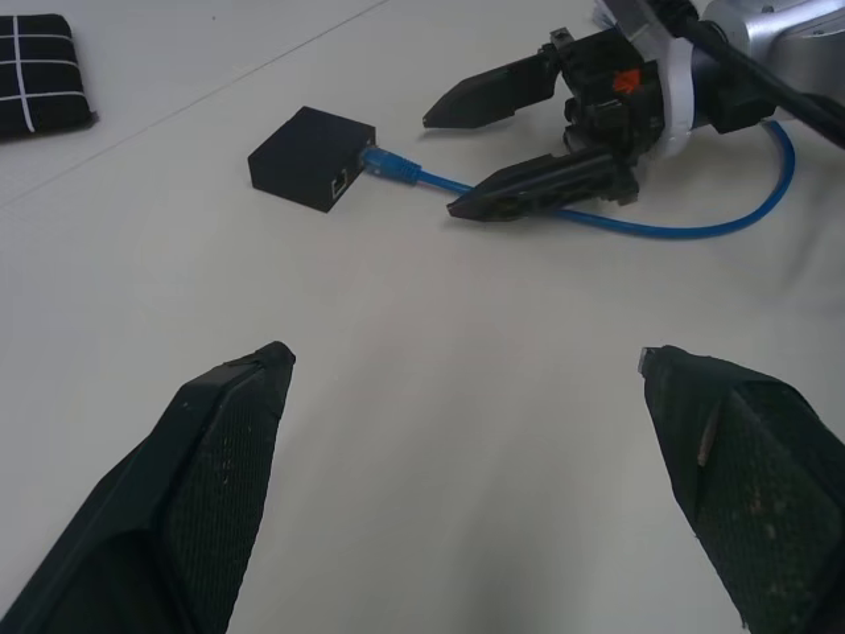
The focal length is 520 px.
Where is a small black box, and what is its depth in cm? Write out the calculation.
Location: (306, 164)
Edges: (267, 141), (359, 173)
Size in pixels = √((359 - 267)² + (173 - 141)²) = 97 px
Real size ≈ 4.8 cm
Distance = focal length × real size / size in pixels = 520 × 4.8 / 97 = 25.7 cm
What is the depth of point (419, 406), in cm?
18.6
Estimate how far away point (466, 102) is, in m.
0.281
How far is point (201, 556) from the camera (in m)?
0.064
